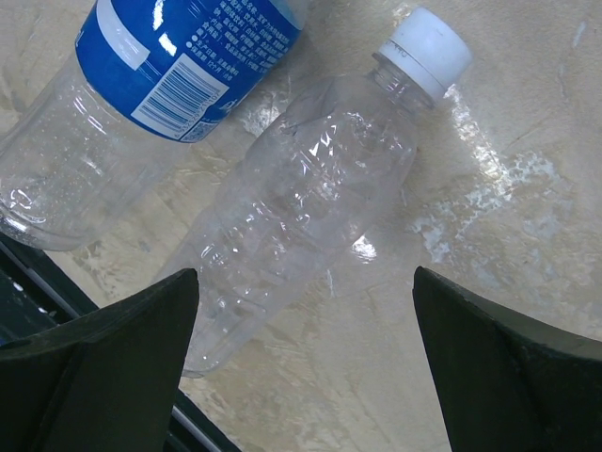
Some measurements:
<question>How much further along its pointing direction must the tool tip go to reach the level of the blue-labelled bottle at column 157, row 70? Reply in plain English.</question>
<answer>Roughly 0.046 m.</answer>
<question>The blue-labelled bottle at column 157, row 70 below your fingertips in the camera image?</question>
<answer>No.</answer>
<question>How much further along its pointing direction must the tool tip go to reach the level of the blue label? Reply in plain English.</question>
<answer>Roughly 0.047 m.</answer>
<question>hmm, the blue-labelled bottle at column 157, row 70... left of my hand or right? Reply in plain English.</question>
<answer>For the blue-labelled bottle at column 157, row 70, it's left.</answer>
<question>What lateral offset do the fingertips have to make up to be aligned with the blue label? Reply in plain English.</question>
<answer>Roughly 0.046 m left.</answer>
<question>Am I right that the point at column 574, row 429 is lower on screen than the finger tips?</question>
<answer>Yes.</answer>
